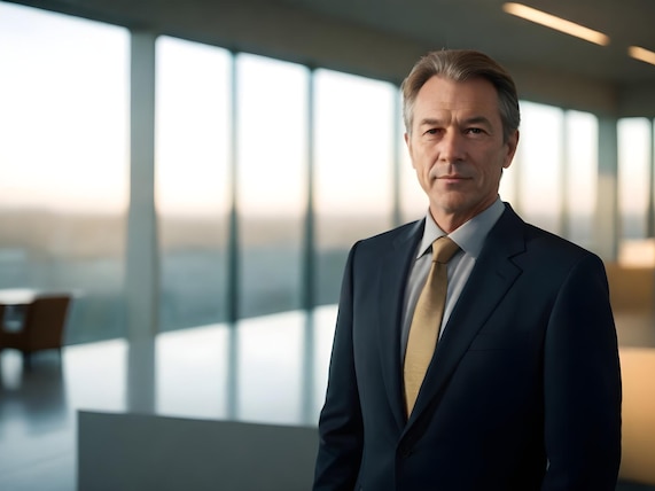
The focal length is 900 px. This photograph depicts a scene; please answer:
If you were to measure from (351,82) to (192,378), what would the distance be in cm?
855

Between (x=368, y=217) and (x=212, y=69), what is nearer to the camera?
(x=212, y=69)

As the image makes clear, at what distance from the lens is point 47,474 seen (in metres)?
5.05

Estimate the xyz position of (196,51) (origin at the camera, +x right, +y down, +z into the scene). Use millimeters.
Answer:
(-1658, -2465, 11444)

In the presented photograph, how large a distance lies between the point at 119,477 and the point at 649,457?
2563 mm

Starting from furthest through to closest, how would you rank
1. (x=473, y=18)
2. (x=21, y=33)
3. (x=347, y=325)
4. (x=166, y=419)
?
(x=473, y=18)
(x=21, y=33)
(x=166, y=419)
(x=347, y=325)

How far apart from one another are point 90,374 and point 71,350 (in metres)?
2.34

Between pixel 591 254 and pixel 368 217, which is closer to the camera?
pixel 591 254

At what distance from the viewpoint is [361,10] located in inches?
464

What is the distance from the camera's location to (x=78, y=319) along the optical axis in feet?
35.4

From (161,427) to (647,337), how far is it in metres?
2.69

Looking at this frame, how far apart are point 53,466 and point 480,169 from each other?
434cm

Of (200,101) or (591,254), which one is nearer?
(591,254)

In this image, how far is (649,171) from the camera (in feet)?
49.2

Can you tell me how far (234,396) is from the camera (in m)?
4.96

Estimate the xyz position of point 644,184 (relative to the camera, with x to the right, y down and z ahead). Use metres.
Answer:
(5.28, -1.02, 15.11)

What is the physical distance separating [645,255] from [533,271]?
14.8 metres

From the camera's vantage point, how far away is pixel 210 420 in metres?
4.22

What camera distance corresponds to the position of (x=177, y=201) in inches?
450

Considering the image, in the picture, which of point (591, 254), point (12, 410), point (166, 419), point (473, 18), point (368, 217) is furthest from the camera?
point (368, 217)

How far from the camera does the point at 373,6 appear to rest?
38.1ft

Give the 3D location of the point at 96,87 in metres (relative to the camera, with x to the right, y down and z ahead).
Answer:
(-2.73, -1.87, 10.69)

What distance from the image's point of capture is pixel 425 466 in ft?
5.19
